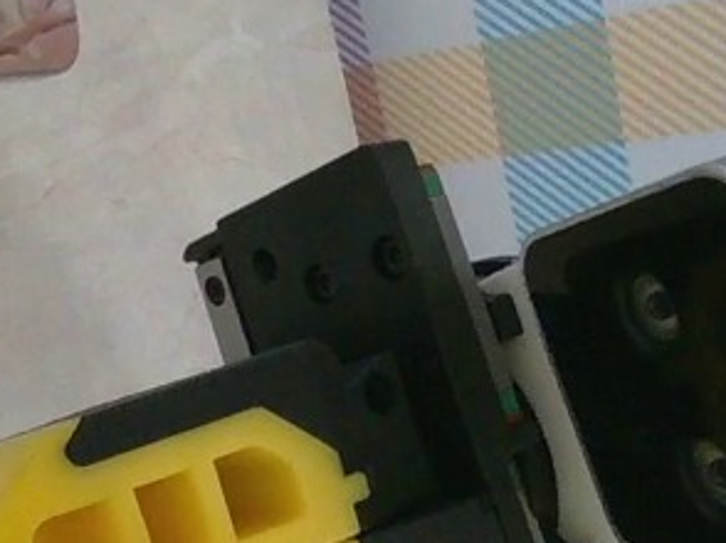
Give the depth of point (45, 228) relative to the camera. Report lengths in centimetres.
Approx. 45 cm.
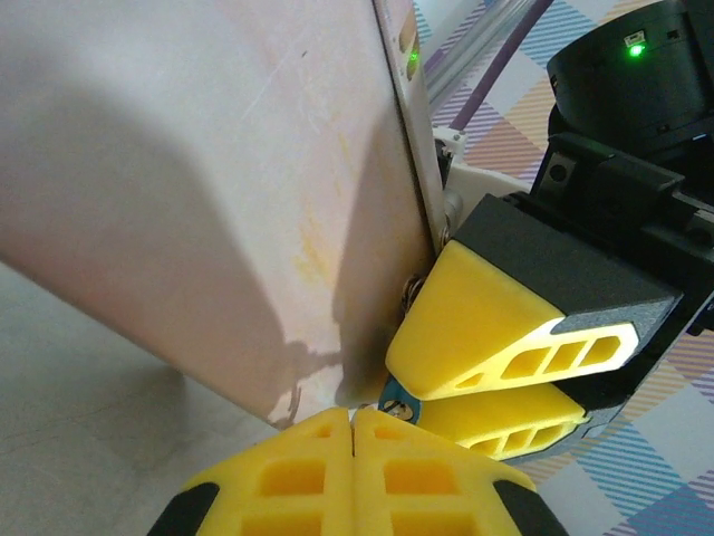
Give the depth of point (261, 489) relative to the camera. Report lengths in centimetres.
Approx. 7 cm.
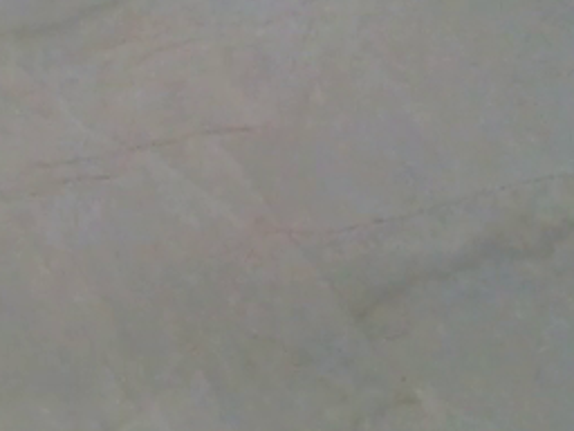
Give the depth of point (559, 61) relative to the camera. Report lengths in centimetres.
Approx. 26 cm.
